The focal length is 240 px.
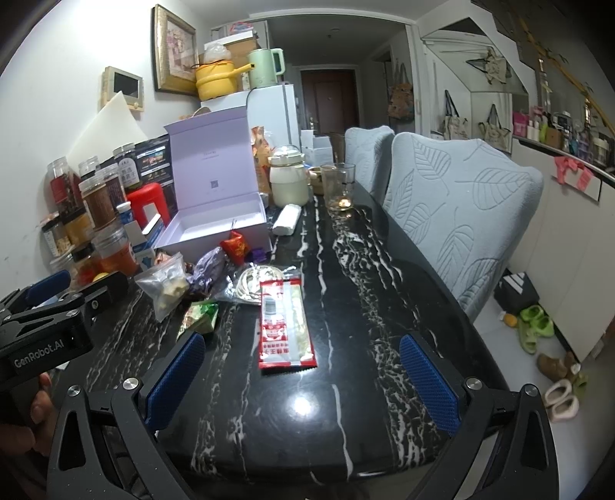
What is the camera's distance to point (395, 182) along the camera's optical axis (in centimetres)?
56.8

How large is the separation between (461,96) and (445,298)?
2328mm

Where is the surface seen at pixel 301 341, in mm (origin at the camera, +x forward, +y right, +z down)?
(245, -1, 85)

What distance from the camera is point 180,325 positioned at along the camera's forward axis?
0.29 meters

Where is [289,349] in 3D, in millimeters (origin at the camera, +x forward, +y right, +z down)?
(237, -14, 92)

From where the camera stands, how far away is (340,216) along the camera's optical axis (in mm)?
542

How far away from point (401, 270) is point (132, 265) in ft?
1.64

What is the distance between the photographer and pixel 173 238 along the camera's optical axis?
48.3 centimetres

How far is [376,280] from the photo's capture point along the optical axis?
33.4 centimetres

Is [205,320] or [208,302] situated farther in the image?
[208,302]

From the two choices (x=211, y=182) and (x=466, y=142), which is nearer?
(x=466, y=142)

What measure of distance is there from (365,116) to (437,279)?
3888 mm

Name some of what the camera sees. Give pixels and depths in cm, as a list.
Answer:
- red sachet [286,323]: 26.4 cm

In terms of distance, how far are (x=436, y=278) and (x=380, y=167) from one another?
0.49 m

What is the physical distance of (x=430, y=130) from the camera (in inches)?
63.39

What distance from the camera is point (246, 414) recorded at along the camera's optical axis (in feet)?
0.61

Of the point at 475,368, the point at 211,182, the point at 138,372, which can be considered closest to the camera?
the point at 475,368

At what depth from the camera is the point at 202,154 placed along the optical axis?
53.9 cm
